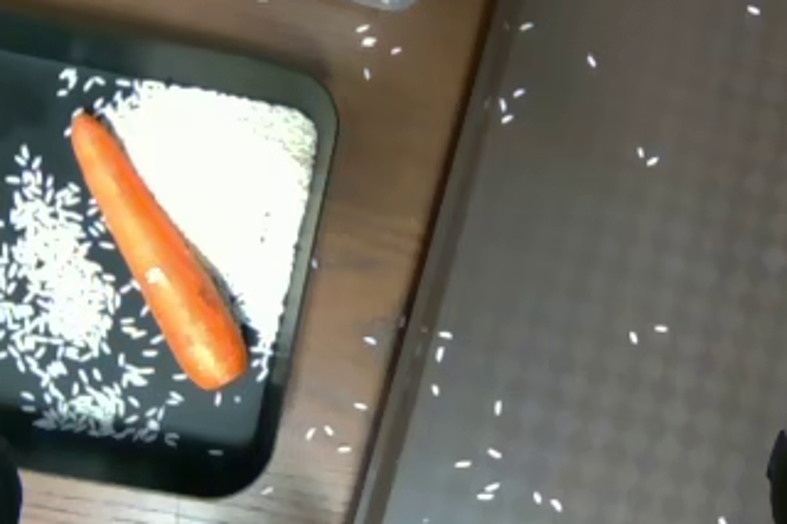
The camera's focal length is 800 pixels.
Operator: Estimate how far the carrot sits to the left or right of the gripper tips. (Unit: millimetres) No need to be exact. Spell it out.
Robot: Ninety-two millimetres to the left
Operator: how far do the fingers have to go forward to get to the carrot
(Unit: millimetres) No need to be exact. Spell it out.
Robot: Two hundred twenty millimetres
